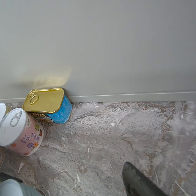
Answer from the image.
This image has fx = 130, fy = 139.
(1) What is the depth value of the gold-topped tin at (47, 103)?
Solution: Looks like 23.6 cm.
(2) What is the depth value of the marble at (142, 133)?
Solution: Looks like 22.1 cm.
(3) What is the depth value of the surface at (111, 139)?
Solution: Looks like 22.4 cm.
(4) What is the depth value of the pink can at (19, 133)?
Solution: Looks like 19.6 cm.
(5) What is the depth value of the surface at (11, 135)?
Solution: Looks like 19.9 cm.
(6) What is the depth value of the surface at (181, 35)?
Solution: Looks like 15.5 cm.
